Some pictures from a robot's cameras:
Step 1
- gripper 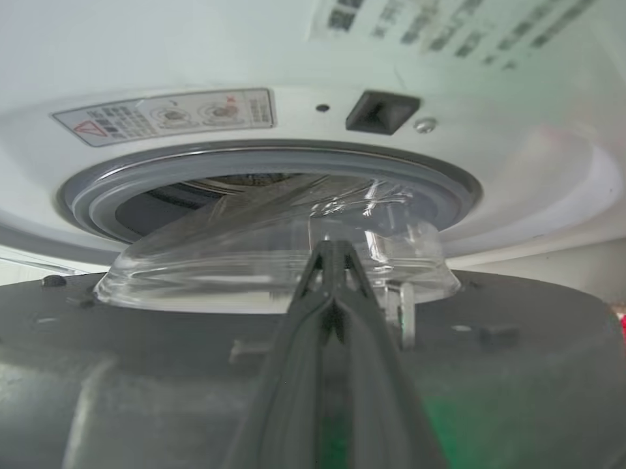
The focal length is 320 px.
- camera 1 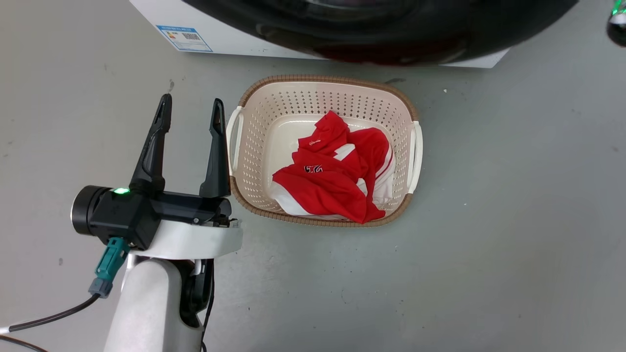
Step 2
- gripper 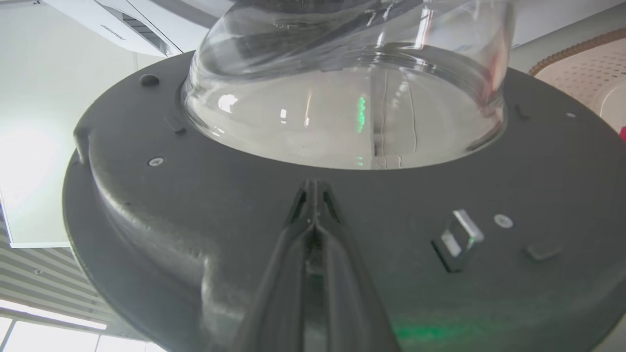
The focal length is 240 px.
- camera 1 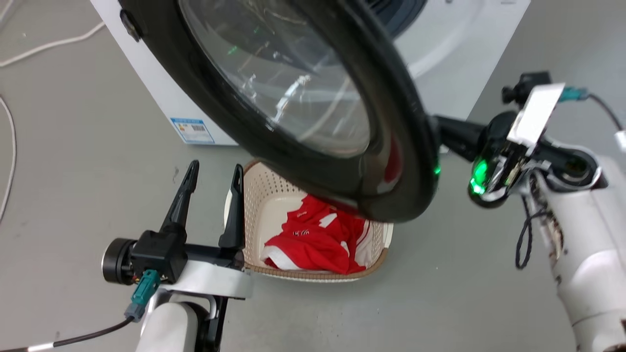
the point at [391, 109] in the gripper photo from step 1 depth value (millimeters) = 122
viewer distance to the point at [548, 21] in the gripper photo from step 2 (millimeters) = 379
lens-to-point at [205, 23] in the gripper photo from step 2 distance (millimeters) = 379
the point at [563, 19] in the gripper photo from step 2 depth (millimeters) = 371
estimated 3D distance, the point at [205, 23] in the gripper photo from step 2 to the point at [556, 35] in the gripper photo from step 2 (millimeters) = 641
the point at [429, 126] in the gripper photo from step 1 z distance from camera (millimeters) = 131
